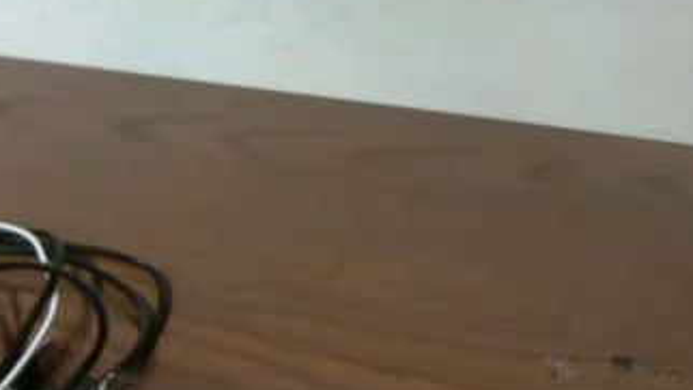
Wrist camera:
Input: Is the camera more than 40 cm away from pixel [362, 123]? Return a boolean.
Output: true
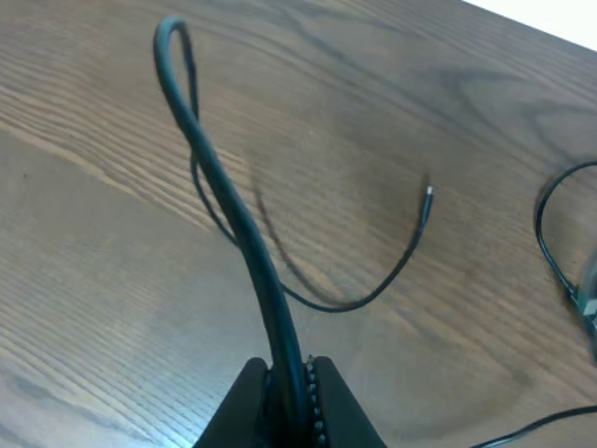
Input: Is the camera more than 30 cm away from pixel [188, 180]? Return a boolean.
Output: true
